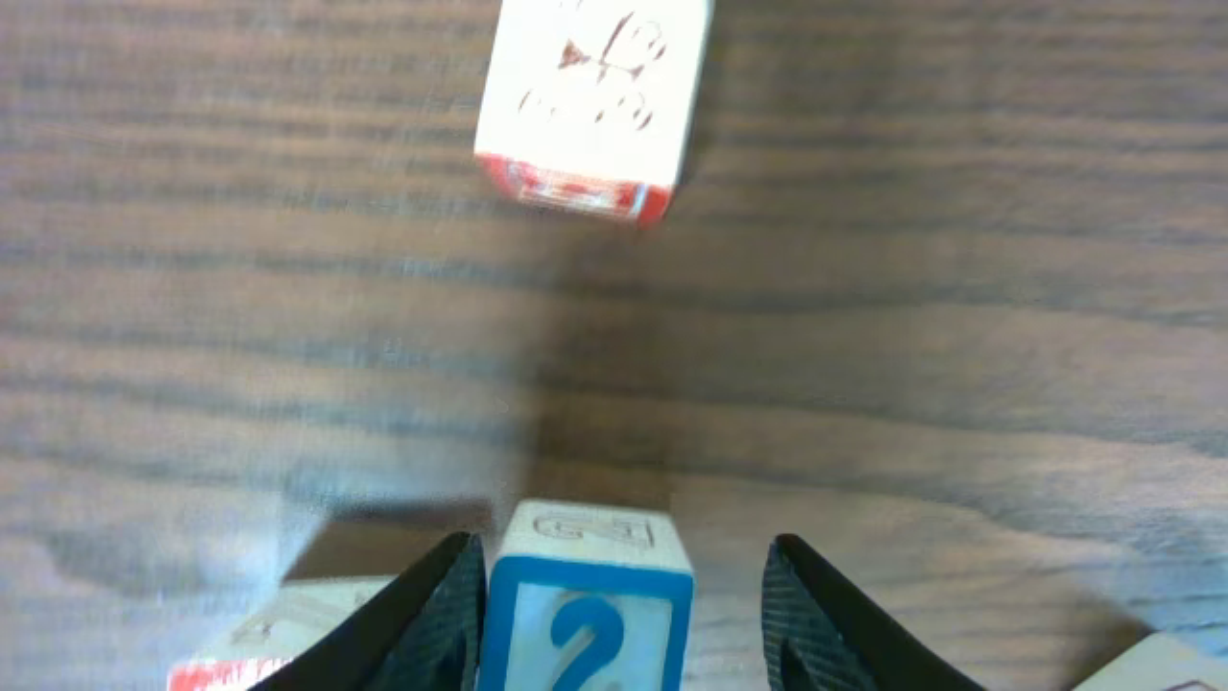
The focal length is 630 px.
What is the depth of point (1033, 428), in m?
0.12
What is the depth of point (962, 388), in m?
0.12
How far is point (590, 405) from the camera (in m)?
0.12
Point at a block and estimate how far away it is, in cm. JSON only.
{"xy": [590, 578], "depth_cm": 8.1}
